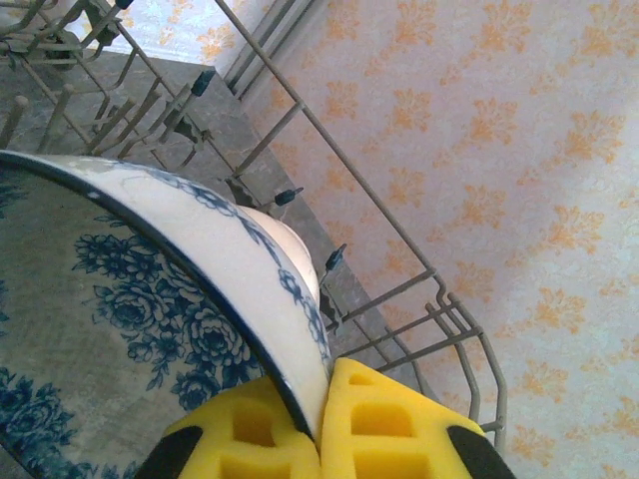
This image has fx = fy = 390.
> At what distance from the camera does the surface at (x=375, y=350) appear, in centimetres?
roughly 43.7 cm
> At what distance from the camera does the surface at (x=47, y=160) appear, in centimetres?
roughly 6.6 cm
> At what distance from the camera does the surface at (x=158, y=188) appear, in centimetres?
roughly 7.3 cm
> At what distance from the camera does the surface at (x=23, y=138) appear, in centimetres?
roughly 29.3 cm
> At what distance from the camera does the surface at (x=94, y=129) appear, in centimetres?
roughly 33.8 cm
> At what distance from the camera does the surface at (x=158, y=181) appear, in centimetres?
roughly 7.6 cm
